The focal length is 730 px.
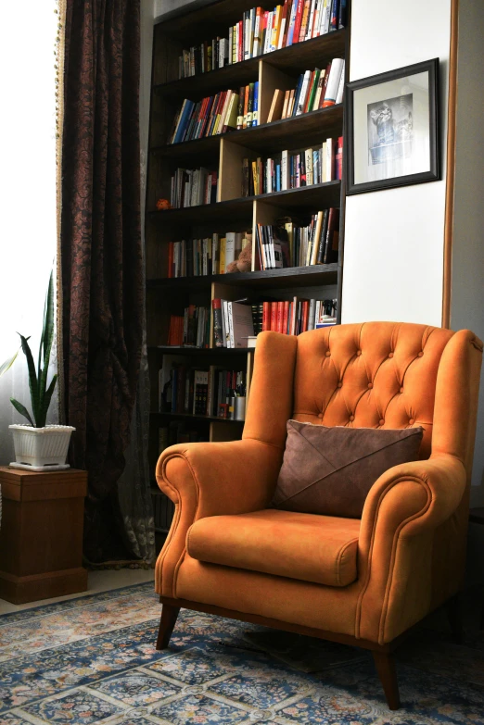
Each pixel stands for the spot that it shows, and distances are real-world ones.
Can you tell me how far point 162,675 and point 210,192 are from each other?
252 cm

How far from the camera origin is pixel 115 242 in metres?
3.38

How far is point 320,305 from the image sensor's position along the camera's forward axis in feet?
10.8

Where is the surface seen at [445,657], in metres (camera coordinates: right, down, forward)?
(0.62, 0.91, 2.23)

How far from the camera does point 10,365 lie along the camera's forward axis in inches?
115

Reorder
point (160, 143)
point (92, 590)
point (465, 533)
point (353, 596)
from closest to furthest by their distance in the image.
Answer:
1. point (353, 596)
2. point (465, 533)
3. point (92, 590)
4. point (160, 143)

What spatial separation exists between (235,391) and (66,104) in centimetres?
155

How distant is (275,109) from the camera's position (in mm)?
3469

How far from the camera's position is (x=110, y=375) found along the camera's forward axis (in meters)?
3.28

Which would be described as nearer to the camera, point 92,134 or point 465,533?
point 465,533

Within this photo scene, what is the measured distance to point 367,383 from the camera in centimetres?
253

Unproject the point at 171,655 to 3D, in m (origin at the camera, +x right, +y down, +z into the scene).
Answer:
(-0.21, 0.87, 2.16)

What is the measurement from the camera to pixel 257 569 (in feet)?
6.42

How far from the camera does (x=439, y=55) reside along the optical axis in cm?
279

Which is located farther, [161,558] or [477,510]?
[477,510]

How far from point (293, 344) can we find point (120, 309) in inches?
41.1

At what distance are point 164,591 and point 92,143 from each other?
2.04 metres

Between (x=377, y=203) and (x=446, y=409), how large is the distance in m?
1.09

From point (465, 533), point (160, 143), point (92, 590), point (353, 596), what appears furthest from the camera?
point (160, 143)

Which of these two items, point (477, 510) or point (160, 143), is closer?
point (477, 510)

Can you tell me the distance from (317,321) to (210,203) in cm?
93

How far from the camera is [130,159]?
3.51m

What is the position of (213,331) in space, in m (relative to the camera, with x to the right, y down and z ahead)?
(-0.14, -0.15, 3.62)
